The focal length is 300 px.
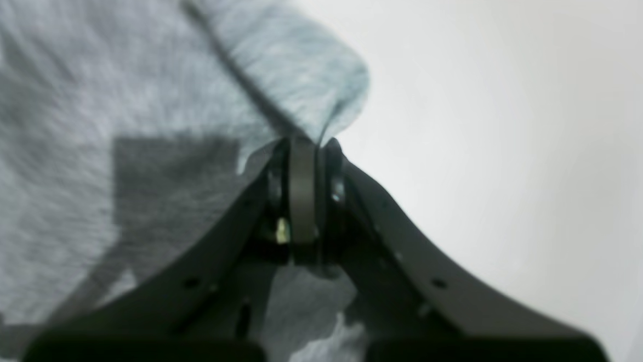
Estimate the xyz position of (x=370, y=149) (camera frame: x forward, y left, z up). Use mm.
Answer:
(132, -22, 14)

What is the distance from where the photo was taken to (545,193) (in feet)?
0.559

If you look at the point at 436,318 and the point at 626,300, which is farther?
the point at 626,300

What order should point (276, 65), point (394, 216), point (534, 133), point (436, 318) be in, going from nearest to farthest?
1. point (436, 318)
2. point (394, 216)
3. point (276, 65)
4. point (534, 133)

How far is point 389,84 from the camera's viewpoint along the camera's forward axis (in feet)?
0.429

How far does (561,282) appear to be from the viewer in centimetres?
18.5

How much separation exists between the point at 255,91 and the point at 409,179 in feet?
0.257

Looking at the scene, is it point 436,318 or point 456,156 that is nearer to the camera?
point 436,318

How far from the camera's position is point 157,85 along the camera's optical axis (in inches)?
4.33

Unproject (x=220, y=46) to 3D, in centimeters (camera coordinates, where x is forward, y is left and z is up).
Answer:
(10.9, 3.6, 4.8)

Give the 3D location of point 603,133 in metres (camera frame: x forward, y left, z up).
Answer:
(0.181, -0.179, 0.030)

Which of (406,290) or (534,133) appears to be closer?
(406,290)

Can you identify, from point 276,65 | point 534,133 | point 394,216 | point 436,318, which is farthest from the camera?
point 534,133

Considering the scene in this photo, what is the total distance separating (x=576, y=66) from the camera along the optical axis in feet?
0.543

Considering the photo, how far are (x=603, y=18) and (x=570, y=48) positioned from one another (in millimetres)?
35

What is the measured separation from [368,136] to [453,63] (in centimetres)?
5.7

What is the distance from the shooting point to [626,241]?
204 millimetres

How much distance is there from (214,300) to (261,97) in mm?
79

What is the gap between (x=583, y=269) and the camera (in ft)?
0.628

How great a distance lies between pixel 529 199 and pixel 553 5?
0.107 metres

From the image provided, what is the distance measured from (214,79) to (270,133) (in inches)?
1.10

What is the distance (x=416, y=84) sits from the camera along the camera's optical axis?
13.5 centimetres

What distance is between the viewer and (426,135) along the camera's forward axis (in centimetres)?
14.0
